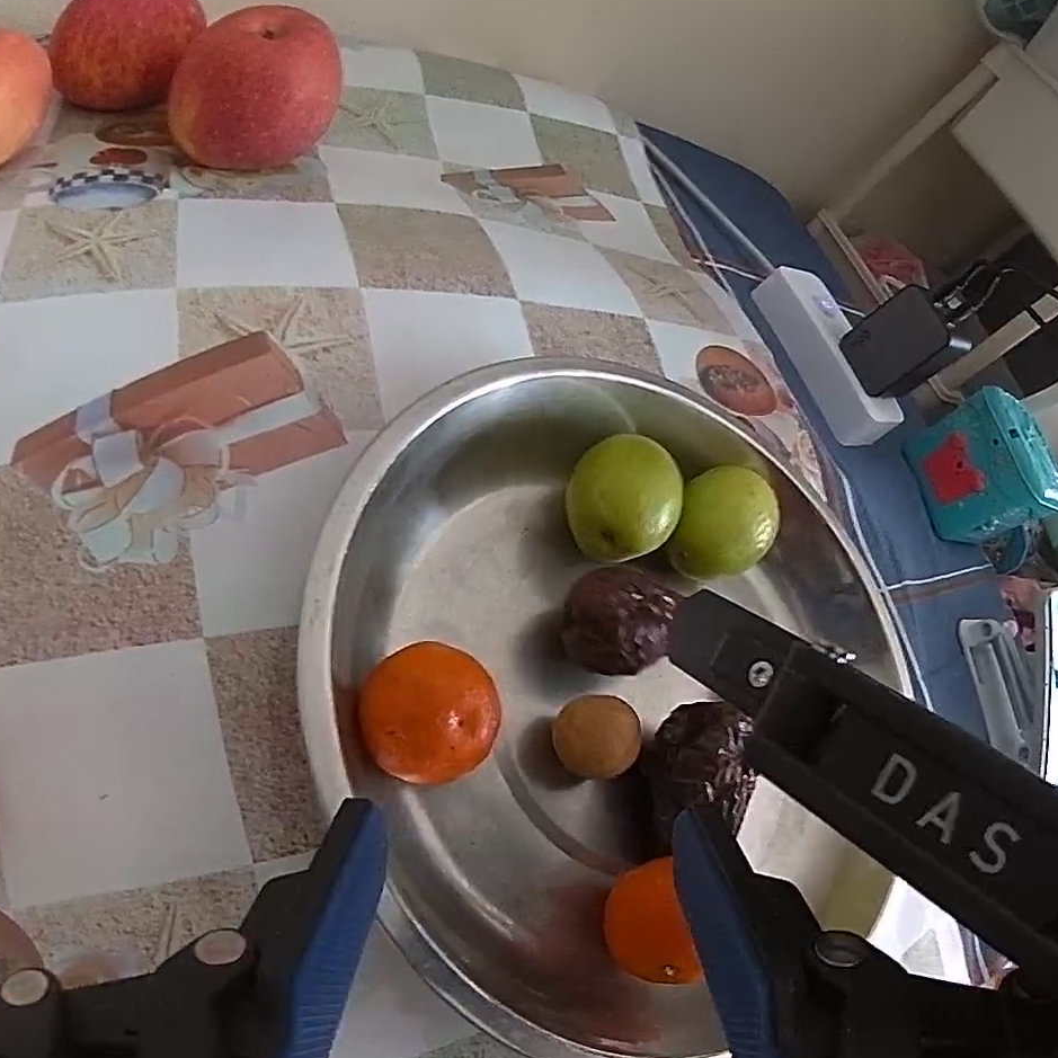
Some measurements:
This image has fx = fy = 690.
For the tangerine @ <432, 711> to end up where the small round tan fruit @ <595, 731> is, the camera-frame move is 4 centimetres to the right, 1 centimetre down and 3 centimetres forward.
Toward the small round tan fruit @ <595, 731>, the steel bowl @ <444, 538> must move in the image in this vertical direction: down.
